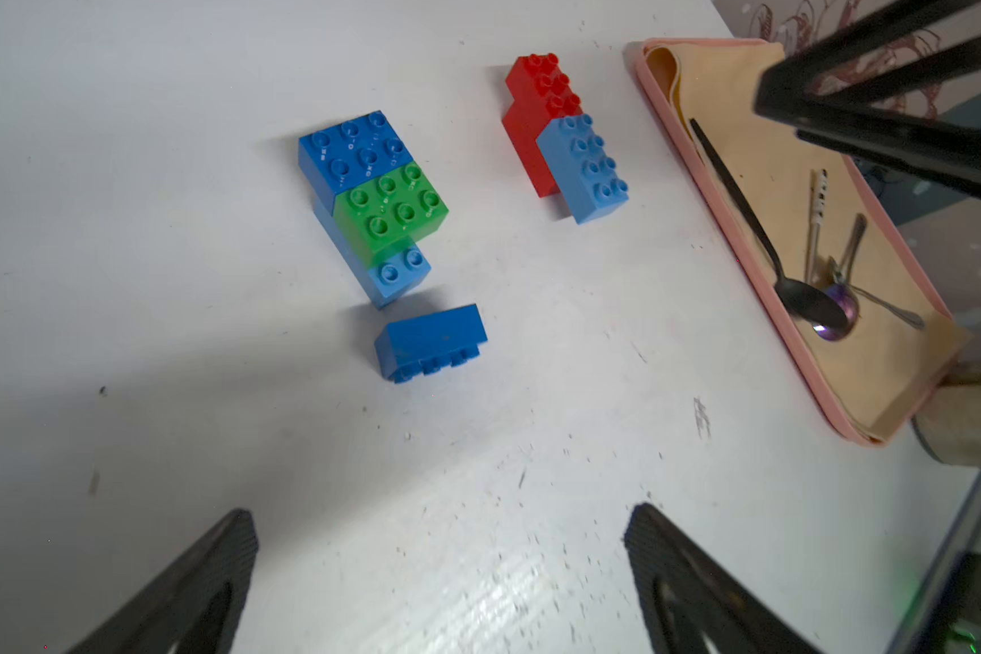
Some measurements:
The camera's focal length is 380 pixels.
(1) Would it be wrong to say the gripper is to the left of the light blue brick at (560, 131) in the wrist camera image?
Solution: no
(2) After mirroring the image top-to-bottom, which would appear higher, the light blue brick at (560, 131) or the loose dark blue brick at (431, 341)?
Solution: the loose dark blue brick
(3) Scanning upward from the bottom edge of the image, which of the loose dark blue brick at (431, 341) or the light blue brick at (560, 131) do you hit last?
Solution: the light blue brick
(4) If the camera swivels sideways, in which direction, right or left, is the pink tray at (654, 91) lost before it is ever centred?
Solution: left
